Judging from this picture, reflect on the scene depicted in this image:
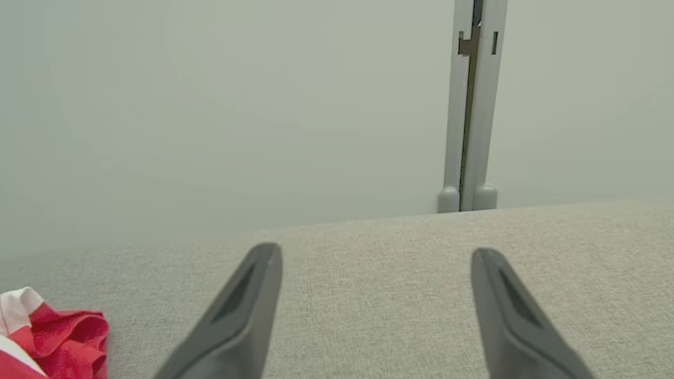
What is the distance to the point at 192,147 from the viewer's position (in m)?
0.783

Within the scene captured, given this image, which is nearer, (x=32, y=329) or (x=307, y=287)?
(x=32, y=329)

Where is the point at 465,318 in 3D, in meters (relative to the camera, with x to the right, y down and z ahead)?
(0.085, 0.085, 0.303)

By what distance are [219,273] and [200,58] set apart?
456 mm

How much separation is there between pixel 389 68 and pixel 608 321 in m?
0.563

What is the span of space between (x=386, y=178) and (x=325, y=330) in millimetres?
562

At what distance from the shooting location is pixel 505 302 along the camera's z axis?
0.085 m

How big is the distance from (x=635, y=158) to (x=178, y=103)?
815mm

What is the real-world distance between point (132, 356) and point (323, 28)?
0.577 m

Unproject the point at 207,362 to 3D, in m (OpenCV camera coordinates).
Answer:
(-0.020, 0.027, 0.073)

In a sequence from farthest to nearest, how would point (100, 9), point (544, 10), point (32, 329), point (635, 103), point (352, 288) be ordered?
point (635, 103) > point (544, 10) > point (100, 9) > point (352, 288) > point (32, 329)

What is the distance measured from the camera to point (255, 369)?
3.28 inches

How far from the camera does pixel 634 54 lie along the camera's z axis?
0.798 meters

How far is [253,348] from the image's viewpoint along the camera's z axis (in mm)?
82

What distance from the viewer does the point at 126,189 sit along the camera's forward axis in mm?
793

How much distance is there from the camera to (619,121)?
0.841 meters

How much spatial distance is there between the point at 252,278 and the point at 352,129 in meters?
0.721

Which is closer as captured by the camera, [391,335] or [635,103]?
[391,335]

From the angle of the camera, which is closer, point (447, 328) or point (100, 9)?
point (447, 328)

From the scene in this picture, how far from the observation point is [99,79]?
72.9 cm

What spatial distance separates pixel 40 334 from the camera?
264mm

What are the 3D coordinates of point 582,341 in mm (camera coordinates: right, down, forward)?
(152, 93, 278)

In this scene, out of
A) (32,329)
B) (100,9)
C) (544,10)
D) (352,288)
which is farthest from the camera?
(544,10)
